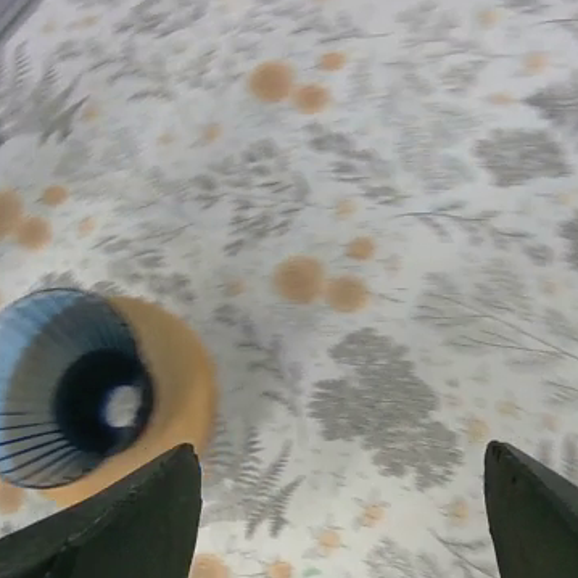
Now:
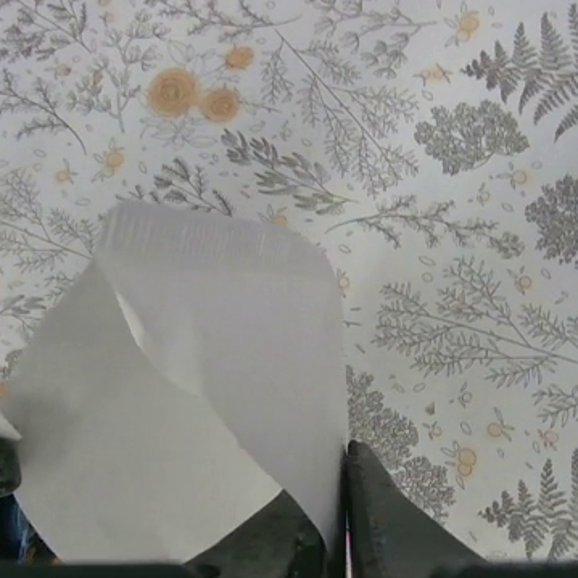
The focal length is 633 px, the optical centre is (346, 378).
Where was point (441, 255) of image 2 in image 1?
[482, 254]
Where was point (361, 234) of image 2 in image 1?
[415, 226]
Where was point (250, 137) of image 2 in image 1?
[332, 130]
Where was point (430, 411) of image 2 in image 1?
[452, 384]
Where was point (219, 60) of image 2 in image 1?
[315, 60]
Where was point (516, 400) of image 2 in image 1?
[527, 385]
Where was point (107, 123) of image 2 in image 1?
[209, 99]
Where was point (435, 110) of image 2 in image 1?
[496, 131]
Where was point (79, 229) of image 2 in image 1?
[172, 186]
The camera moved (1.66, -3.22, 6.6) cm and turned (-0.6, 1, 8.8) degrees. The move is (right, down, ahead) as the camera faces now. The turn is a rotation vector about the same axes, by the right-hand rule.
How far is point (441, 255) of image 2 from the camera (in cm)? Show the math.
In image 1: (482, 254)
Lens distortion: small
With the camera's turn undone = (482, 254) rotated by (0.6, -1, -8.8) degrees = (450, 229)
Shift in y = 229 - 255 = -26 px
Pixels from centre = 229 - 378 = -149 px
Depth = (focal length * move down - pixels from centre * move ahead) / shift = (633 * (-3.22) - (-149) * 6.6) / (-26) = (-2038.26 - (-983.4)) / (-26) = -1054.86 / (-26) = 40.6 cm
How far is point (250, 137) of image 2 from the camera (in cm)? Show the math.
In image 1: (332, 130)
Lens distortion: small
With the camera's turn undone = (332, 130) rotated by (0.6, -1, -8.8) degrees = (282, 128)
Shift in x = 282 - 250 = 32 px
Pixels from centre = 282 - 346 = -64 px
Depth = (focal length * move right - pixels from centre * move ahead) / shift = (633 * 1.66 - (-64) * 6.6) / 32 = (1050.78 - (-422.4)) / 32 = 1473.18 / 32 = 46.0 cm
